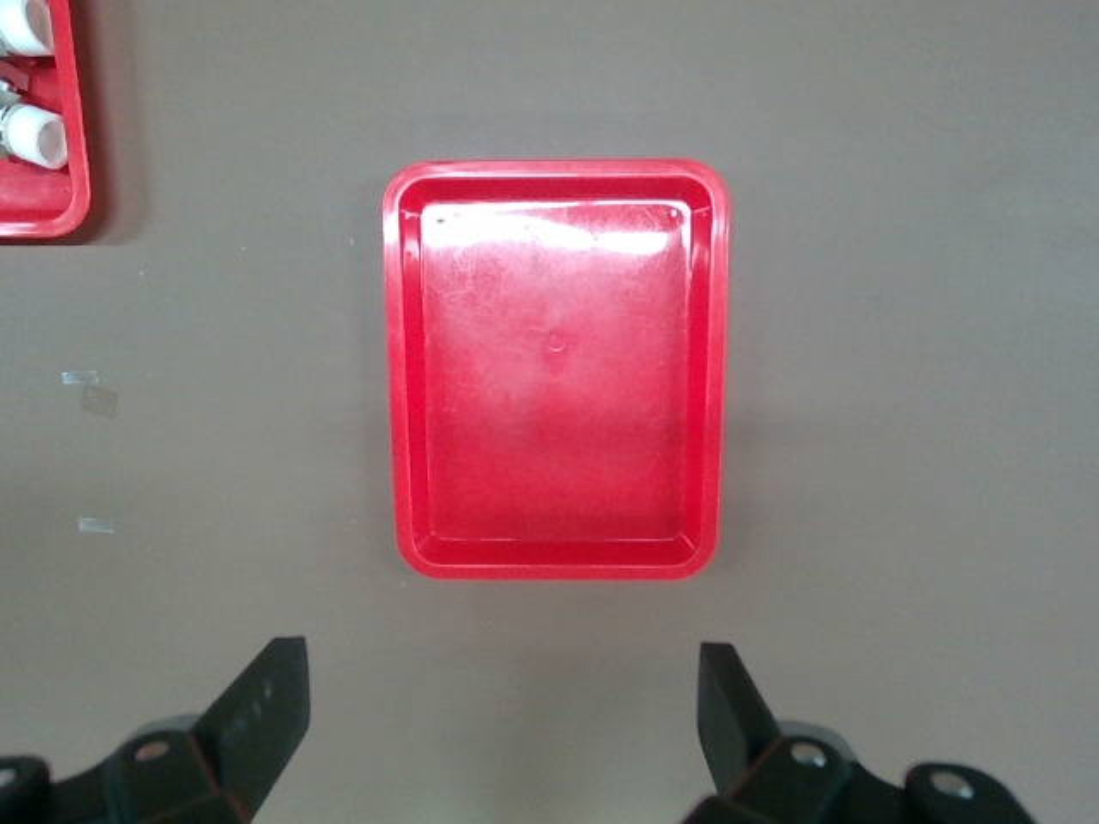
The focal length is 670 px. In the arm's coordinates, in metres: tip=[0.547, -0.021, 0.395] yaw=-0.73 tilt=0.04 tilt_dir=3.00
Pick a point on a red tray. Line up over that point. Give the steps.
Red tray: pixel (555, 287)
Going straight down, the gripper lands at: (550, 421)
Error right in the image ≈ 0.006 m
Error up in the image ≈ 0.110 m
Image right, in the arm's axes = (cos(yaw), sin(yaw)) = (cos(-0.73), sin(-0.73)) = (0.745, -0.667)
Image up, in the arm's axes = (-sin(yaw), cos(yaw)) = (0.667, 0.745)
Move = error right · image right + error up · image up = 0.006 · (0.745, -0.667) + 0.110 · (0.667, 0.745) = (0.078, 0.078) m
Goal = tip + move = (0.547, -0.021) + (0.078, 0.078) = (0.625, 0.057) m
Distance to move = √(0.078² + 0.078²) = 0.110 m
Lined up already (within 0.02 m)? 0.110 ≥ 0.02, so no
